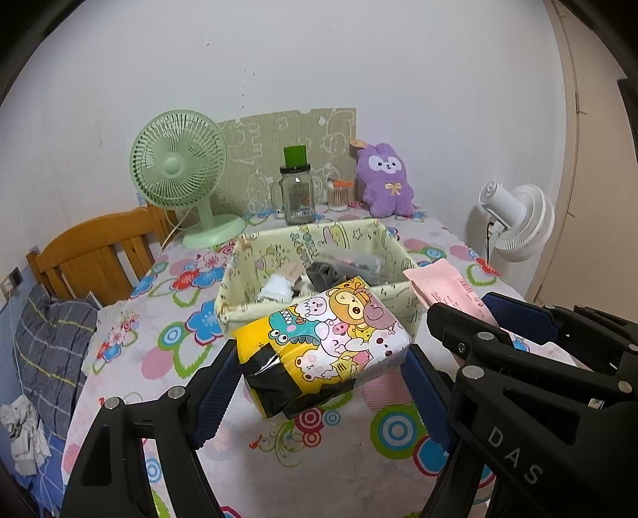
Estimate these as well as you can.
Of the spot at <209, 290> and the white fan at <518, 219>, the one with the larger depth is the white fan at <518, 219>.
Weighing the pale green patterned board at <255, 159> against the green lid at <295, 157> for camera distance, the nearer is the green lid.
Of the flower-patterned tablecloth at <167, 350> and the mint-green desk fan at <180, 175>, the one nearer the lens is the flower-patterned tablecloth.
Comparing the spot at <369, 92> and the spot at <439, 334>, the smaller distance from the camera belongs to the spot at <439, 334>.
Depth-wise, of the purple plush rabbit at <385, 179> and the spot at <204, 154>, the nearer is the spot at <204, 154>.
